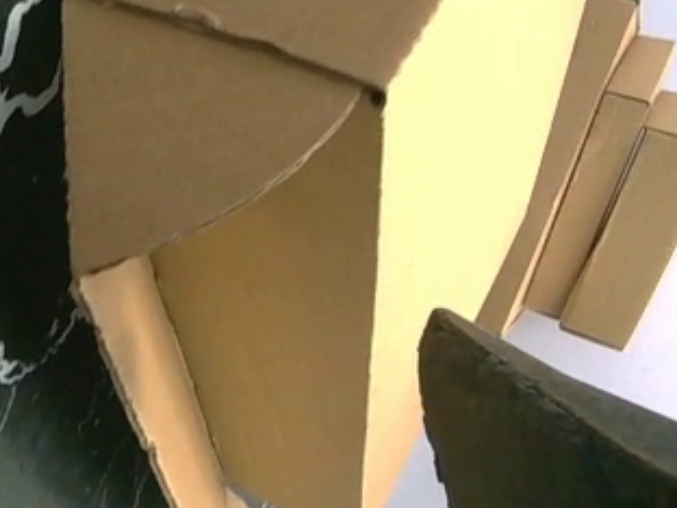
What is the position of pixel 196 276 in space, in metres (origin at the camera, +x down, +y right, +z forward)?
(0.006, -0.035, 0.205)

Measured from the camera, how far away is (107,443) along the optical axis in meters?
0.234

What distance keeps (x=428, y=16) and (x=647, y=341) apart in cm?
76.9

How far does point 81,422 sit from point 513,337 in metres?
0.693

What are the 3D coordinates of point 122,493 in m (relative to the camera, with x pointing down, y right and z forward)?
(0.074, -0.067, 0.259)

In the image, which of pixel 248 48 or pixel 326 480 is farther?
pixel 326 480

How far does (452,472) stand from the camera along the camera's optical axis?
13.5cm

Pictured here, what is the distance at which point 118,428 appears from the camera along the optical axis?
0.237 metres

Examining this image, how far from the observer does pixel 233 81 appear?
0.424 ft

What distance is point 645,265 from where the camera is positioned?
0.685 meters

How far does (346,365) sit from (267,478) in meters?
0.116

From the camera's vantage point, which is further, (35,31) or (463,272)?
(463,272)

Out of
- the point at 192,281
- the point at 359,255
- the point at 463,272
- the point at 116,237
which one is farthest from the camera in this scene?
the point at 463,272

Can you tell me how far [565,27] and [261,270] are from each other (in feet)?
0.500

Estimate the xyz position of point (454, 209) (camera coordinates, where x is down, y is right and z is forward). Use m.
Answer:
(-0.011, 0.027, 0.215)

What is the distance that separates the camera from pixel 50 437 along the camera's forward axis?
0.202 m

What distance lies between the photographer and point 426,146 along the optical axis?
16.1cm

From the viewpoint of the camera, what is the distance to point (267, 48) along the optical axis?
0.427ft

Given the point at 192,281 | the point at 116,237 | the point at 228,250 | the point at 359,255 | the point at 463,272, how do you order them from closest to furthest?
the point at 116,237
the point at 359,255
the point at 228,250
the point at 192,281
the point at 463,272

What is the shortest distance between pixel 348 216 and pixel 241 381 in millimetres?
105

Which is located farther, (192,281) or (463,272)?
(463,272)

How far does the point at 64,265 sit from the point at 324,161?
2.66 inches

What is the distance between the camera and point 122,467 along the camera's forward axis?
25.1cm
